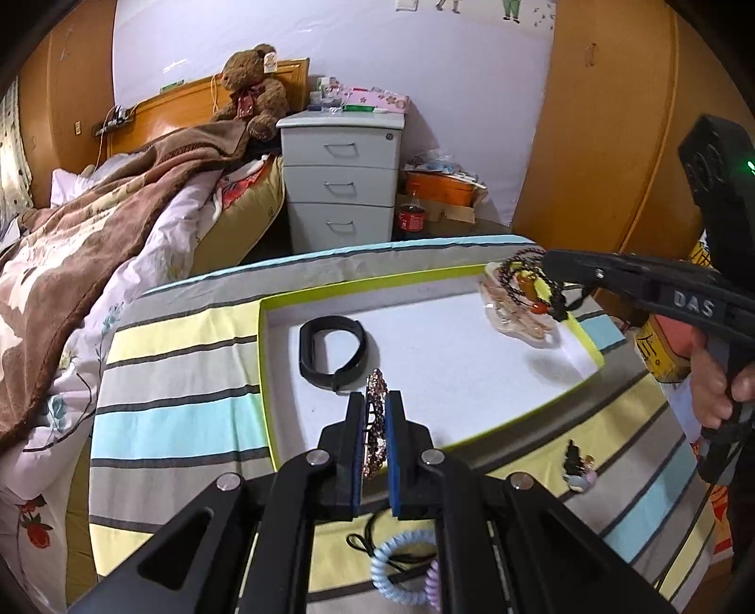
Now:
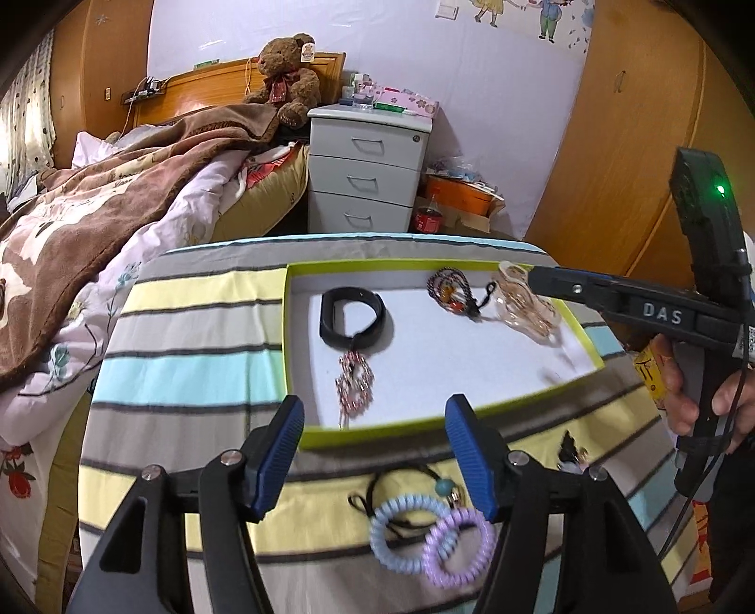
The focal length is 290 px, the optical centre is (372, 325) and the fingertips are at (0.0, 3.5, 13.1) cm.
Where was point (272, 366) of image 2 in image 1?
[256, 409]
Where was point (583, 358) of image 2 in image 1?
[584, 357]
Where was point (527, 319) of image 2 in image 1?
[520, 323]
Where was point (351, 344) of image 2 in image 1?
[333, 381]
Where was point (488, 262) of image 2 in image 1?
[473, 265]
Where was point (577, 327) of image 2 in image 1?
[573, 323]
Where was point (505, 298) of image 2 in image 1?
[494, 303]
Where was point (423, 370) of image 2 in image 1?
[413, 397]
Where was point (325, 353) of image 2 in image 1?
[308, 391]
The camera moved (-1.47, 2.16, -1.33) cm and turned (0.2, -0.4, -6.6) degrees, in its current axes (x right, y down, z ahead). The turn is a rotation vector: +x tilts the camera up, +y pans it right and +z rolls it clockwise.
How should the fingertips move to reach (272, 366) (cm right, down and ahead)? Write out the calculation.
Match in image 1: (256, 409)
Lens distortion: too large to triangulate
Depth ≈ 20.8 cm
Right of the camera ≈ -7.6 cm
Down from the camera ≈ 3.1 cm
From the fingertips = (right, down, depth) − fingertips = (-7.6, 3.1, 20.8) − (0.0, 3.5, 13.1) = (-7.6, -0.4, 7.7) cm
Between the fingers? no
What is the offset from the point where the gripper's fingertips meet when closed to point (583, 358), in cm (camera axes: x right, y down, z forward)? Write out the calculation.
Match in image 1: (584, 357)
Lens distortion: too large to triangulate
Depth ≈ 23.9 cm
Right of the camera ≈ 21.6 cm
Down from the camera ≈ 3.4 cm
From the fingertips = (right, down, depth) − fingertips = (21.6, 3.4, 23.9) − (0.0, 3.5, 13.1) = (21.6, -0.1, 10.8) cm
Between the fingers? no
